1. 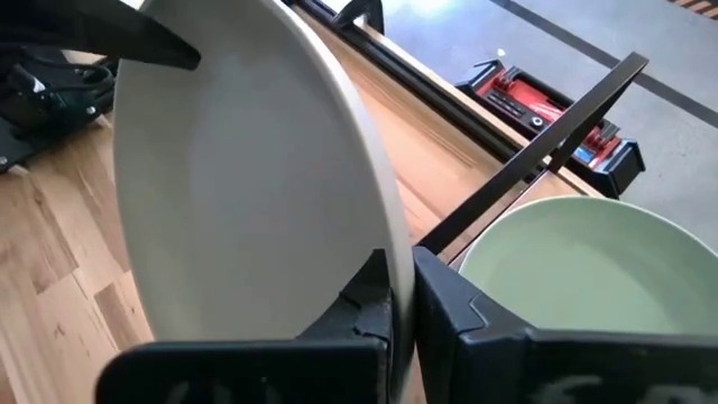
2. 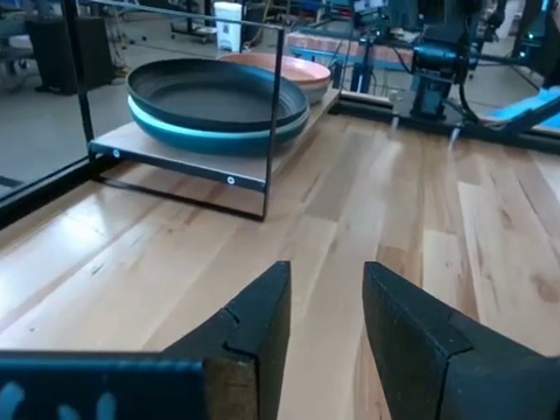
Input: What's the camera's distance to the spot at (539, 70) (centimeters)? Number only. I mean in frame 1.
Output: 164.0
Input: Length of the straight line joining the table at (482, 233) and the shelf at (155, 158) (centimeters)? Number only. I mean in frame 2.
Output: 35.6
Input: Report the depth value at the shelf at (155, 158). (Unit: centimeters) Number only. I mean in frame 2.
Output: 39.3
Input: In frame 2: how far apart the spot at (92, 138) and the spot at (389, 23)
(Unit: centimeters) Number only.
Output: 36.4
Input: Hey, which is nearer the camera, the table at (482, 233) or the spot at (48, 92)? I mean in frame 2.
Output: table at (482, 233)
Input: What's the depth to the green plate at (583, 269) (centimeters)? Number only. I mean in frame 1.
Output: 28.8
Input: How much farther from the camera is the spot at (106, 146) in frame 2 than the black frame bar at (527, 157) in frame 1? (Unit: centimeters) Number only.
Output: 21.7
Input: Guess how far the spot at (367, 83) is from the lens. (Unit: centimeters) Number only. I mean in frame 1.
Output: 46.4
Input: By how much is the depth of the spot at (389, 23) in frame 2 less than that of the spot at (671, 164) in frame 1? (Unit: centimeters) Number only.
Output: 92.2
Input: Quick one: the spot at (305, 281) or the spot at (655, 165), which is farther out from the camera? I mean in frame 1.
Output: spot at (655, 165)
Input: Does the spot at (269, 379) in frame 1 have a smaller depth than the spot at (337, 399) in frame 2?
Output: yes
